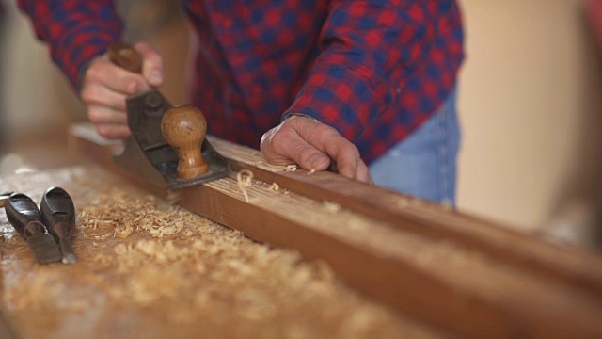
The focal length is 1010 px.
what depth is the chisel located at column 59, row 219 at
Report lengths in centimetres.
About 123.2 cm from the camera.
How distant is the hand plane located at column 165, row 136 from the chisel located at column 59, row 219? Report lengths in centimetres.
About 16.9 cm apart.
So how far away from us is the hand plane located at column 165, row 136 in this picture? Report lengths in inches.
About 50.8 in from the camera.
